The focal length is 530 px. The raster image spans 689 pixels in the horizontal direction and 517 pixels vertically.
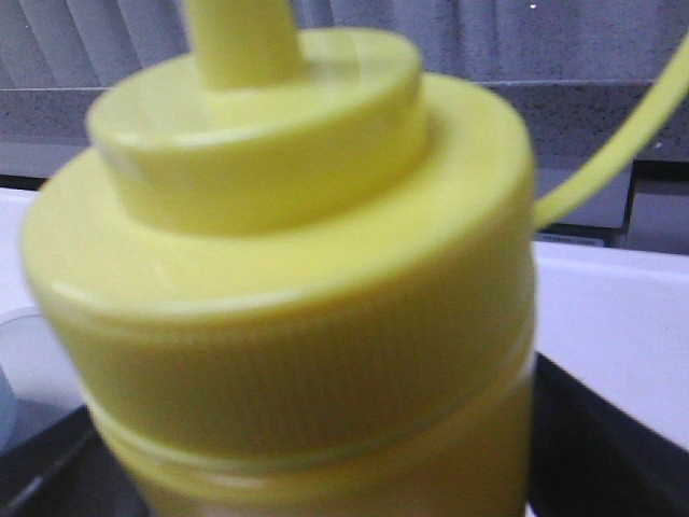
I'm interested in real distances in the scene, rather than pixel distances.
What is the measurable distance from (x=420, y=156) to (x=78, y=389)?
209 mm

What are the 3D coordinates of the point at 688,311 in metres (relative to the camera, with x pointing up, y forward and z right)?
(-0.031, 0.256, 0.166)

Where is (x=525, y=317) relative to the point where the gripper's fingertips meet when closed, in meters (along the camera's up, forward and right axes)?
(0.020, -0.026, 0.028)

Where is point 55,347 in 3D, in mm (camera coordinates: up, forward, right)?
(-47, 247, -132)

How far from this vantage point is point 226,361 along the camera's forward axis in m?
0.05

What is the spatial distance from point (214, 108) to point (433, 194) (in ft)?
0.09

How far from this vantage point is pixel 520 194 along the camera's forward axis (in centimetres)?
6.6

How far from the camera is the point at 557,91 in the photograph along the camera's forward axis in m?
0.26

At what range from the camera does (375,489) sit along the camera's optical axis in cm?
6.0

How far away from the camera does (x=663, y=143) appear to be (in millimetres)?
257

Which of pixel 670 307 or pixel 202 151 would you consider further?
pixel 670 307

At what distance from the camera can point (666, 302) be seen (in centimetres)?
26.2

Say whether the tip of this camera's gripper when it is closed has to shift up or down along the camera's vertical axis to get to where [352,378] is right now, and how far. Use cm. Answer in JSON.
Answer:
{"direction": "up", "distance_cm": 1.9}

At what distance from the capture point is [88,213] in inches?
2.46

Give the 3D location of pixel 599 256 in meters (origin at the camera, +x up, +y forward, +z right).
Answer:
(-0.006, 0.299, 0.144)

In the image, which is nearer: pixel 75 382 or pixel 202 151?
pixel 202 151

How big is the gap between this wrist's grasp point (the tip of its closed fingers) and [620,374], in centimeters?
16.7

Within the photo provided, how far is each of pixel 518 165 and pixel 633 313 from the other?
0.18 metres

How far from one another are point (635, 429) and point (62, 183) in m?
0.09

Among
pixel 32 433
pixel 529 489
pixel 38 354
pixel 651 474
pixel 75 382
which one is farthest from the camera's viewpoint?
pixel 38 354

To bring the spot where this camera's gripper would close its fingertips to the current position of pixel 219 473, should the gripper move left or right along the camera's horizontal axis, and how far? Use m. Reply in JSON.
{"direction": "left", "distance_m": 0.016}

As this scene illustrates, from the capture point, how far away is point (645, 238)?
1.000ft

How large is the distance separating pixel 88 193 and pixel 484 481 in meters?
0.07

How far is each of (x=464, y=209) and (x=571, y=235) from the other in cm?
29.2

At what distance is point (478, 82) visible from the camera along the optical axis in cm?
28.0

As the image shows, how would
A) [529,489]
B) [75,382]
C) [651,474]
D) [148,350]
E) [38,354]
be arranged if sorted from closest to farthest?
[148,350]
[651,474]
[529,489]
[75,382]
[38,354]

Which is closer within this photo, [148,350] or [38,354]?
[148,350]
